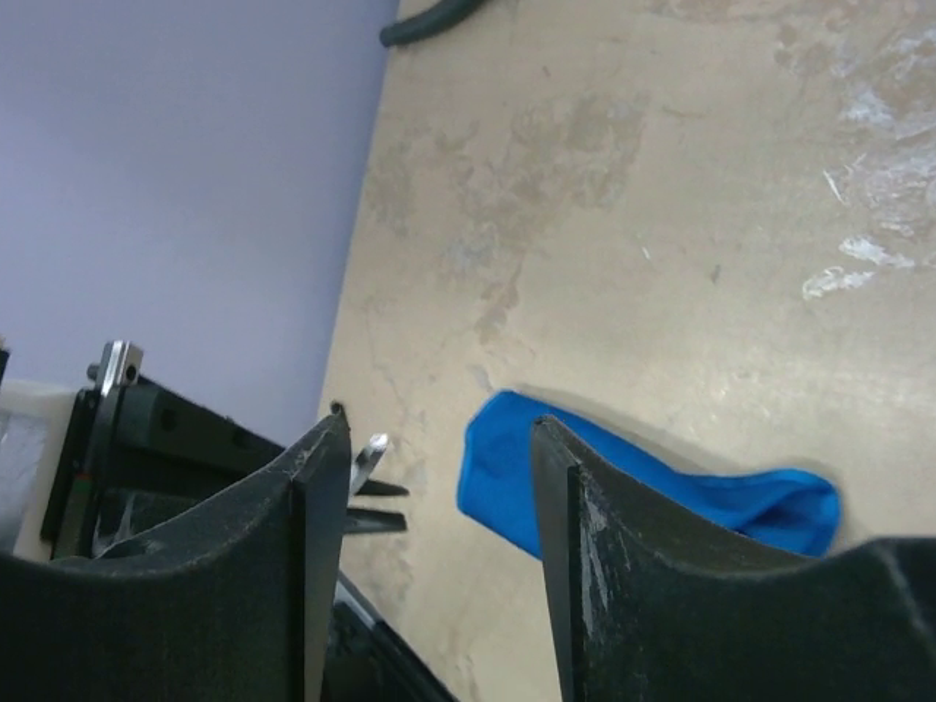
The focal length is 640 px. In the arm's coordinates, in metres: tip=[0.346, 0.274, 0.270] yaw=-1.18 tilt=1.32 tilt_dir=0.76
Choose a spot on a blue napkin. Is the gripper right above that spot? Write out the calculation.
Blue napkin: at (777, 505)
Spot straight below the gripper: (887, 466)
Gap right in the picture ≈ -0.045 m
Gap up in the picture ≈ -0.017 m
Picture right, in the arm's axes = (cos(yaw), sin(yaw)) = (cos(-1.18), sin(-1.18)) = (0.381, -0.925)
Picture up, in the arm's axes = (-sin(yaw), cos(yaw)) = (0.925, 0.381)
Move = gap right × picture right + gap up × picture up = -0.045 × (0.381, -0.925) + (-0.017) × (0.925, 0.381) = (-0.033, 0.035) m
Target = tip + move = (0.346, 0.274) + (-0.033, 0.035) = (0.313, 0.309) m
Length of the move = √((-0.033)² + 0.035²) = 0.048 m
Lined up (within 0.02 m)? 0.048 ≥ 0.02, so no
